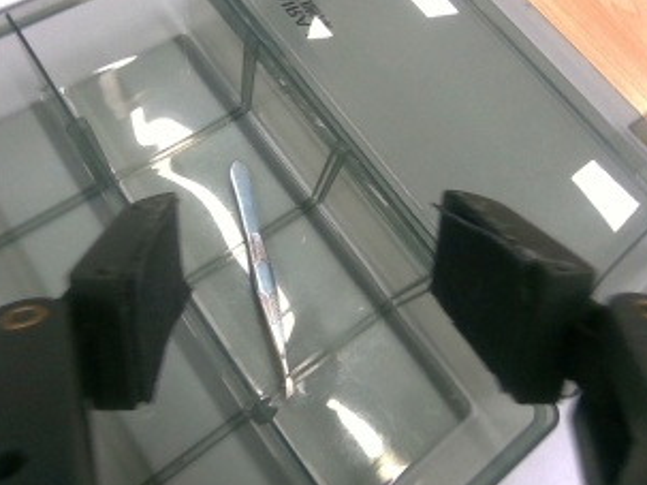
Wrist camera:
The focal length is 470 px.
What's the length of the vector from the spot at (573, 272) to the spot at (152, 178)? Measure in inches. approximately 5.6 in
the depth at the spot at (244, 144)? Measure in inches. approximately 7.2 in
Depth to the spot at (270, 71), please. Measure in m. approximately 0.165 m
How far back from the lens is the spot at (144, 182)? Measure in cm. approximately 16.9 cm
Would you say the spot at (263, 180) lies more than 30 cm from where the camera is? no
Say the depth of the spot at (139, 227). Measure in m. approximately 0.084 m
